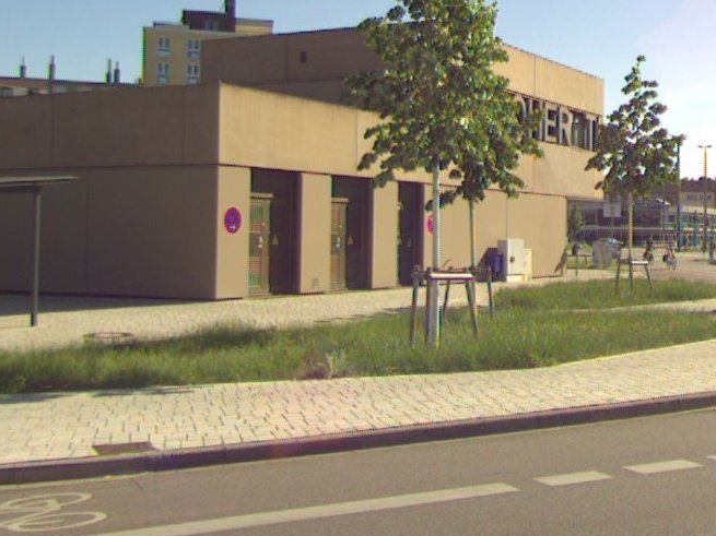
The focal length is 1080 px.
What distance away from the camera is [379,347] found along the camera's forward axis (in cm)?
1232

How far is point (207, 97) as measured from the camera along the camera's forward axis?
24081 millimetres

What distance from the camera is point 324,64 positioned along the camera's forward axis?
110 ft

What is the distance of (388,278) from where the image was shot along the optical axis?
29.8 metres

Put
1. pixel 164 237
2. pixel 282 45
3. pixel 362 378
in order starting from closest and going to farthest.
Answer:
pixel 362 378 → pixel 164 237 → pixel 282 45

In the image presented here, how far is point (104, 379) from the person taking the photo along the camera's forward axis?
460 inches

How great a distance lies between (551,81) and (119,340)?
85.0 ft

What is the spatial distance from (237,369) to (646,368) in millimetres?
4370

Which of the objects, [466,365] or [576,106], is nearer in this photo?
[466,365]

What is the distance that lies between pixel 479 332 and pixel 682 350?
246 cm

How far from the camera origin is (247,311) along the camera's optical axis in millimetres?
21079

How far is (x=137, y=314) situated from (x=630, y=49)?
510 inches

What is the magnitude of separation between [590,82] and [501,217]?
29.8ft

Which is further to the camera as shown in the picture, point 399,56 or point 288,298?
point 288,298

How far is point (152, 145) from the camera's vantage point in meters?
25.0

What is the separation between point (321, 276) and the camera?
2730 cm

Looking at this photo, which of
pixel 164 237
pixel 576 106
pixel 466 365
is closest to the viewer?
pixel 466 365

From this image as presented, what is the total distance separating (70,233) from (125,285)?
2.02 m

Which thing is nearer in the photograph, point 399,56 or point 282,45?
point 399,56

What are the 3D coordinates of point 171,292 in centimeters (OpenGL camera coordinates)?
(-395, -47, -2465)

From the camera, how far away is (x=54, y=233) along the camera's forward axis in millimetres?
26799

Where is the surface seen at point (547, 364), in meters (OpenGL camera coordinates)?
(2.06, -1.01, -11.61)

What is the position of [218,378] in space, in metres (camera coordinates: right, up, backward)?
(-1.35, -1.06, -11.36)
